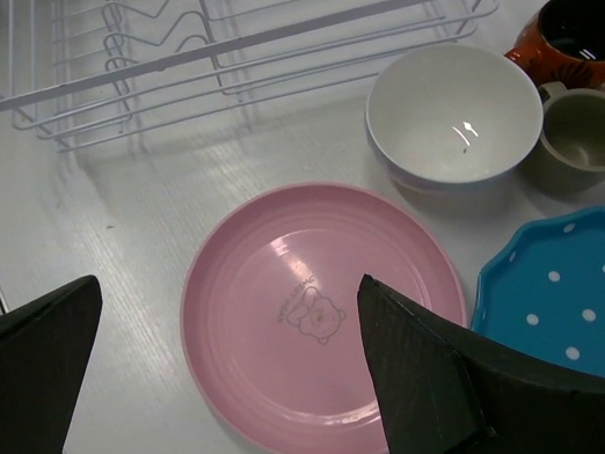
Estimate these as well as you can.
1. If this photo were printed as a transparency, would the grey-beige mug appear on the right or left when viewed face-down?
left
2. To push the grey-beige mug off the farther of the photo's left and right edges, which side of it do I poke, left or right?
right
